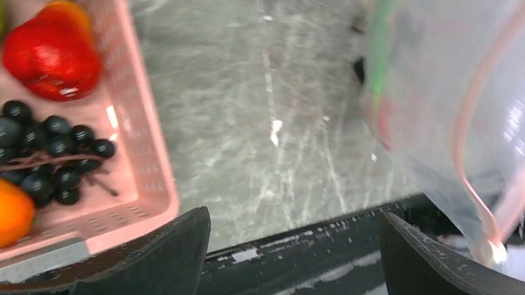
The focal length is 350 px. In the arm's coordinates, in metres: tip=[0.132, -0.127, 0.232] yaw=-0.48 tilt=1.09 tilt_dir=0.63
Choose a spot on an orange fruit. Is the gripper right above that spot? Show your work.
Orange fruit: pixel (1, 205)
Spot straight below the gripper: (177, 202)
Offset right in the picture ≈ -0.101 m
Offset up in the picture ≈ -0.002 m
Picture right, in the arm's axes = (cos(yaw), sin(yaw)) = (cos(-0.48), sin(-0.48)) = (0.887, -0.462)
Picture up, in the arm's axes = (-sin(yaw), cos(yaw)) = (0.462, 0.887)
Move = offset right × picture right + offset up × picture up = -0.101 × (0.887, -0.462) + (-0.002) × (0.462, 0.887) = (-0.091, 0.045) m
Target = tip + move = (0.132, -0.127) + (-0.091, 0.045) = (0.041, -0.082) m
Length of the move = √((-0.091)² + 0.045²) = 0.102 m
Lined up (within 0.02 m)? 0.102 ≥ 0.02, so no
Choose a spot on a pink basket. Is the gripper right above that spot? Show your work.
Pink basket: pixel (107, 220)
Spot straight below the gripper: (177, 202)
Offset right in the picture ≈ -0.039 m
Offset up in the picture ≈ -0.014 m
Picture right, in the arm's axes = (cos(yaw), sin(yaw)) = (cos(-0.48), sin(-0.48)) = (0.887, -0.462)
Picture up, in the arm's axes = (-sin(yaw), cos(yaw)) = (0.462, 0.887)
Move = offset right × picture right + offset up × picture up = -0.039 × (0.887, -0.462) + (-0.014) × (0.462, 0.887) = (-0.041, 0.006) m
Target = tip + move = (0.132, -0.127) + (-0.041, 0.006) = (0.091, -0.121) m
Length of the move = √((-0.041)² + 0.006²) = 0.041 m
Lined up (within 0.02 m)? 0.041 ≥ 0.02, so no
